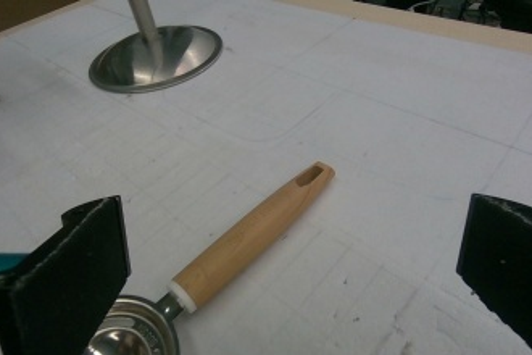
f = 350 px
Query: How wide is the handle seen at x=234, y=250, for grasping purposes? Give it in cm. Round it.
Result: Around 2 cm, I'd say.
